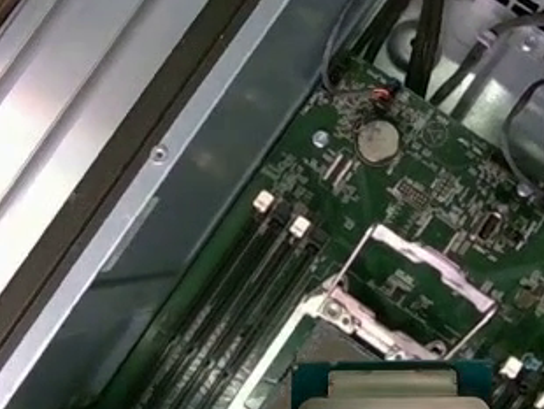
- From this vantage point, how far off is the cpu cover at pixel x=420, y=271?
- roughly 32.6 centimeters
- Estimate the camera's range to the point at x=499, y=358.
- roughly 31.4 centimeters
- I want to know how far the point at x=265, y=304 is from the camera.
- roughly 33.5 centimeters
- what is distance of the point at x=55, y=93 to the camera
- roughly 37.2 centimeters
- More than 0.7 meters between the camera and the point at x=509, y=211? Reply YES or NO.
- NO
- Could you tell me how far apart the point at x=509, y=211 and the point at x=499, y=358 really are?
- roughly 6.9 centimeters
